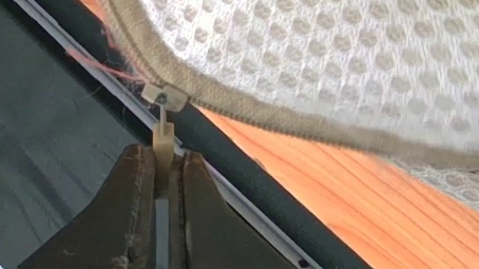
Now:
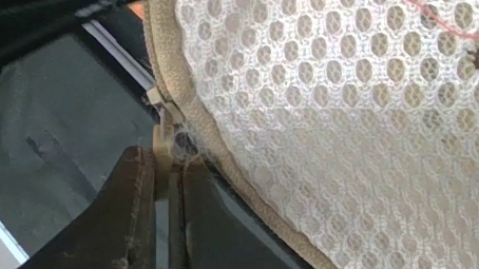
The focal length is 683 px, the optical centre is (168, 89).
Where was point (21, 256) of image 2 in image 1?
out of view
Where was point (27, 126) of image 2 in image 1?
out of view
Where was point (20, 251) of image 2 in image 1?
out of view
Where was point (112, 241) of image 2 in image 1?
on the gripper
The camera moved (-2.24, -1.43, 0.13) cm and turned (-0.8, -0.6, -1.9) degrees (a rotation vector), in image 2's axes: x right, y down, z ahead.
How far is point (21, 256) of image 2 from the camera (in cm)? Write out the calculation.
Same point in image 1: out of view, so can't triangulate
Depth ≈ 35.3 cm
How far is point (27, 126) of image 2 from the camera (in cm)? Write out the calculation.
Same point in image 1: out of view, so can't triangulate
Depth ≈ 33.2 cm
